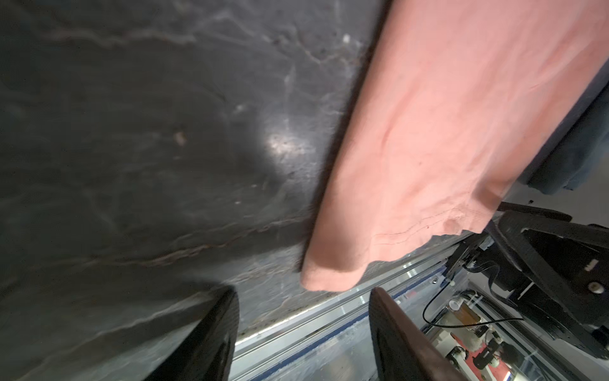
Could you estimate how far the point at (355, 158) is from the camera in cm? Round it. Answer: 8
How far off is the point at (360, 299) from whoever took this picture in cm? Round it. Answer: 19
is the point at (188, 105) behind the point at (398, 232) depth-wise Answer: nope
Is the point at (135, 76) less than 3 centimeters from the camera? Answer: nope
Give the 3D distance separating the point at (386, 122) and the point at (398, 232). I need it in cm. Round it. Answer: 7
